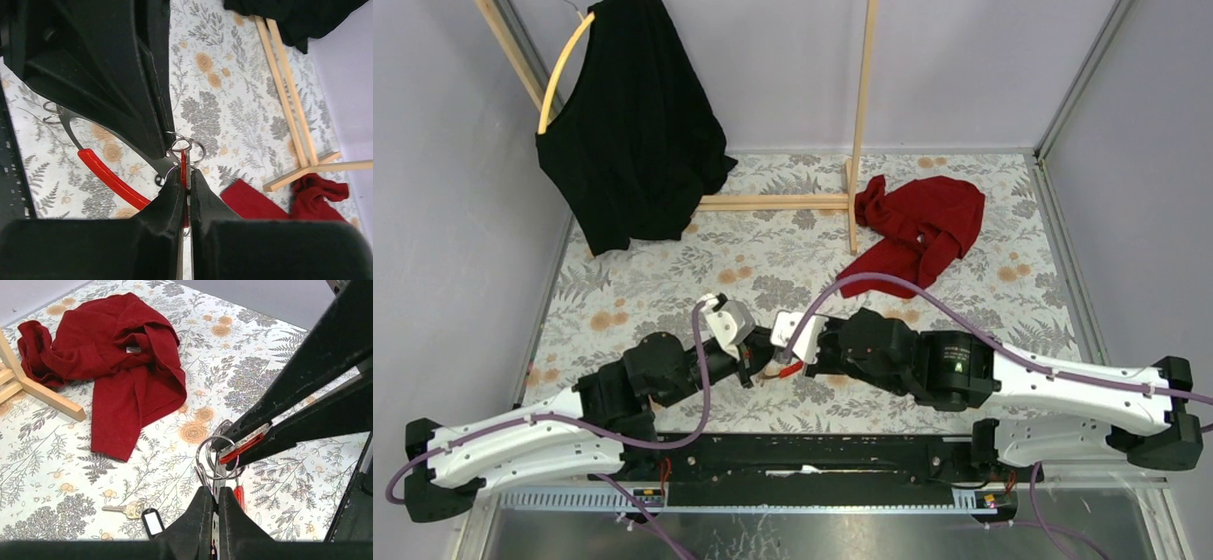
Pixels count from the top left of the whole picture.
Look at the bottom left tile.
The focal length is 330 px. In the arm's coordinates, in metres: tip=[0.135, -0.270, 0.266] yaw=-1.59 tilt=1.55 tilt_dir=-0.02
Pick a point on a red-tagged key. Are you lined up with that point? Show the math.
Red-tagged key: pixel (244, 443)
Where the gripper would land if it went straight down: (217, 489)
Gap right in the image ≈ 0.010 m
Gap up in the image ≈ 0.005 m
Image right, in the arm's axes = (cos(yaw), sin(yaw)) = (cos(-1.59), sin(-1.59)) = (-0.019, -1.000)
Image up, in the arm's axes = (-sin(yaw), cos(yaw)) = (1.000, -0.019)
Move = gap right × image right + gap up × image up = 0.010 × (-0.019, -1.000) + 0.005 × (1.000, -0.019) = (0.005, -0.010) m
Target = tip + move = (0.135, -0.270) + (0.005, -0.010) = (0.140, -0.280) m
Distance to move = √(0.005² + (-0.010)²) = 0.011 m
Lined up (within 0.02 m)? 0.011 < 0.02, so yes
